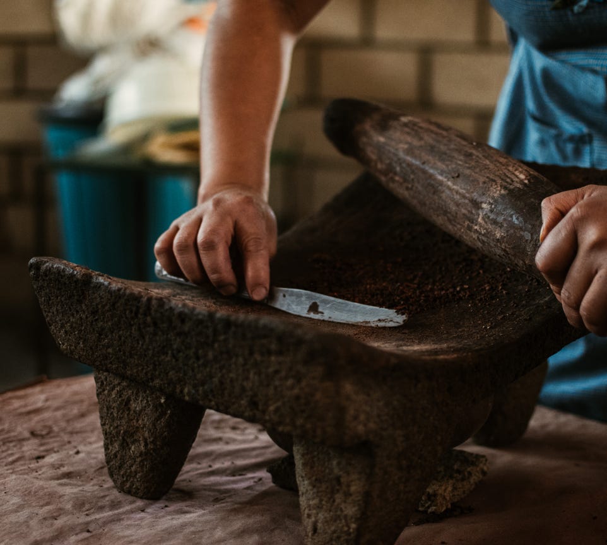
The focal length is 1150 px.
Prompt: Is the stone roller less than 50 centimetres from the camera?
Response: No

Prompt: The knife blade at pixel [315, 304] is how far from the camera?
Response: Around 102.0 centimetres.

Prompt: distance from camera to the point at [365, 120]?
Response: I'd say 115.2 centimetres.

Prompt: What's the camera depth reading for the point at [248, 351]?
Response: Maybe 89.7 centimetres.

Prompt: How far does the point at [230, 238] lie from the point of view of this shot?
Response: The point at [230, 238] sits about 104.4 centimetres away.

